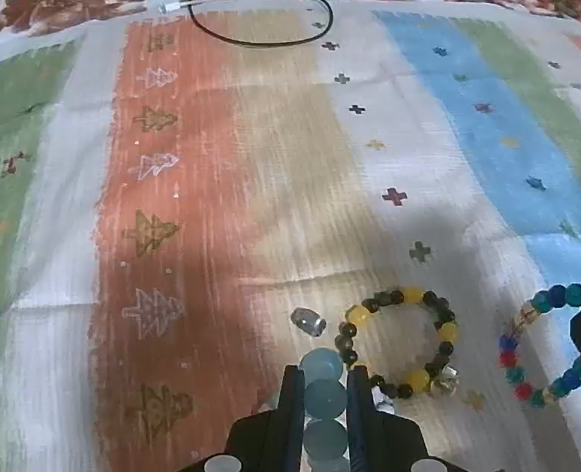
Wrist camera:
pixel column 510, row 12 z-depth (mm) ... 629
pixel column 550, row 332 ↔ pixel column 438, row 127 distance (mm) ... 221
pixel column 550, row 332 camera depth (mm) ... 281
depth diff pixel column 438, row 127 - pixel column 324, row 369 (mm) ... 293
depth of pixel column 449, row 290 (mm) ... 306
pixel column 51, row 147 depth estimate (mm) ... 382
range to pixel column 90, row 139 (mm) ... 387
3D distance between pixel column 510, row 12 and pixel column 449, row 290 (mm) ... 574
